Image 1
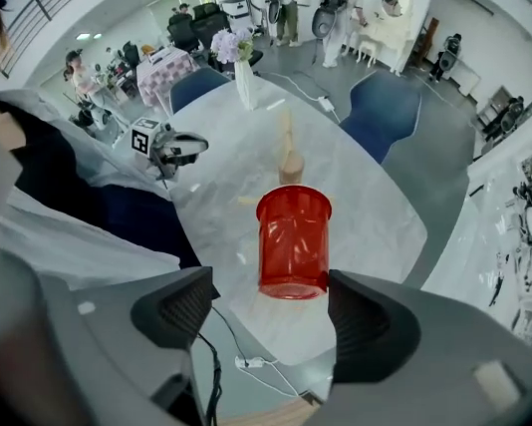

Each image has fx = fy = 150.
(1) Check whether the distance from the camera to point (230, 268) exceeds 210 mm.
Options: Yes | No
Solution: Yes
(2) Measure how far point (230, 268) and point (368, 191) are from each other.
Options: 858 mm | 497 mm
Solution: 497 mm
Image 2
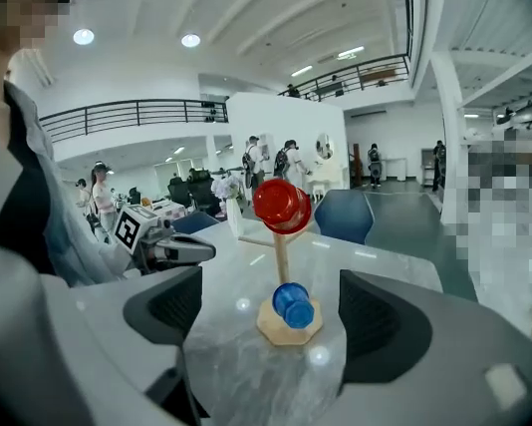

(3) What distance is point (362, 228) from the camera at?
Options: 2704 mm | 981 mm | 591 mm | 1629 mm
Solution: 981 mm
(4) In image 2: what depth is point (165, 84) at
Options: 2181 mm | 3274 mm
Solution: 3274 mm
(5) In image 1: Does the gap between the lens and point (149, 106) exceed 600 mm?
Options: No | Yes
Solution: Yes
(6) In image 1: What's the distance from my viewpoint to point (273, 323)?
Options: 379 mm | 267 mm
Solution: 379 mm
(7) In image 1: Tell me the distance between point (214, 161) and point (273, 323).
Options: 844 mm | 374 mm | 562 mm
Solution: 562 mm
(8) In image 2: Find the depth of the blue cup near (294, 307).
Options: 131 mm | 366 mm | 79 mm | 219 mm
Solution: 219 mm
